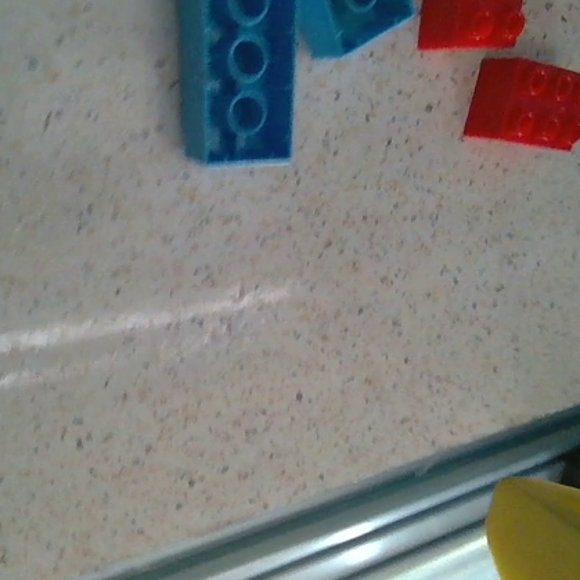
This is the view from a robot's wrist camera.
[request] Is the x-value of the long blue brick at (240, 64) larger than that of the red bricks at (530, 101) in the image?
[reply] no
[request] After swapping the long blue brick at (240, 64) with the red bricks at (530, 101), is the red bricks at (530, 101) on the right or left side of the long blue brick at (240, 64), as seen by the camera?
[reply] left
